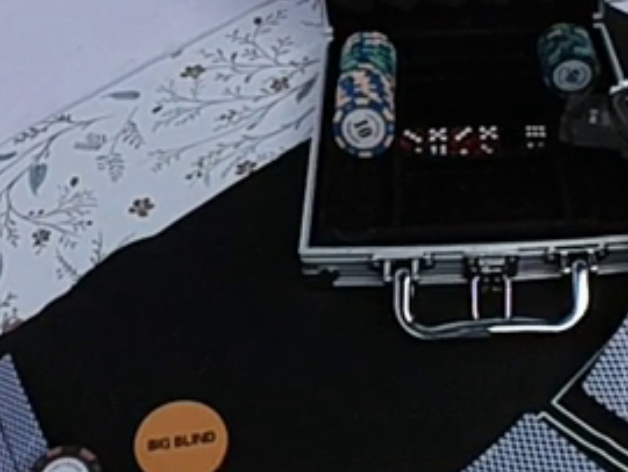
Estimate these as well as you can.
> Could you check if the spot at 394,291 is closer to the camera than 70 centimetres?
Yes
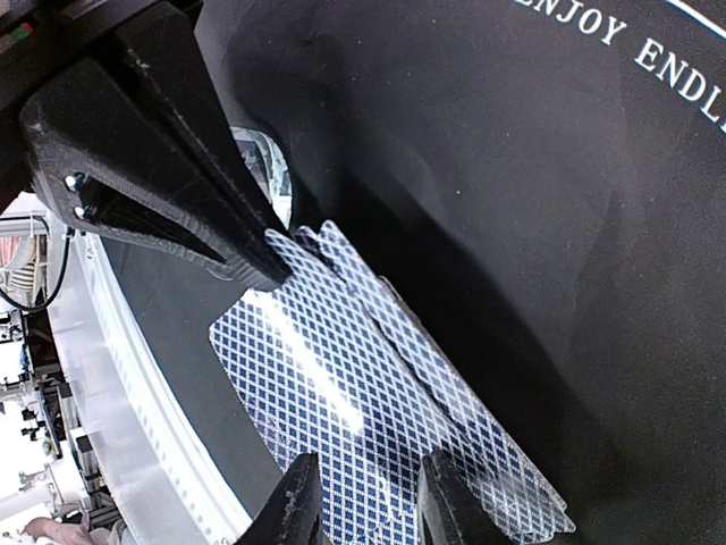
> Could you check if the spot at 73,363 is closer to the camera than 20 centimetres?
No
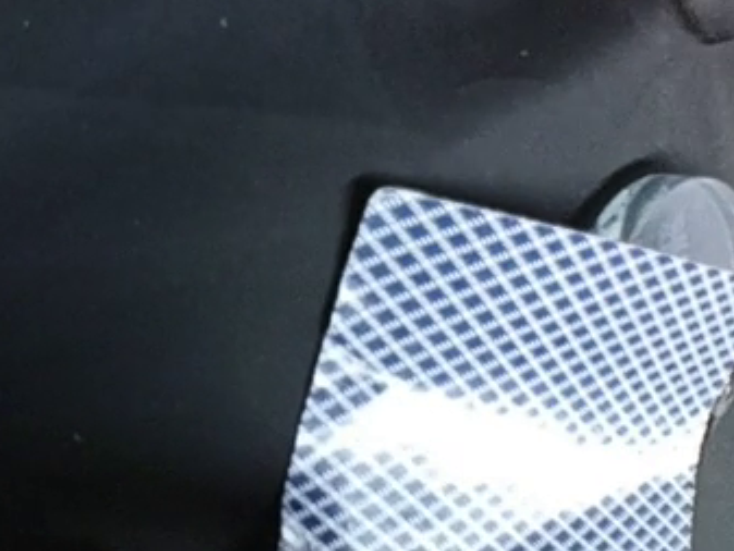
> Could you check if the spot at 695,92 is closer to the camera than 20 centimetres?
Yes
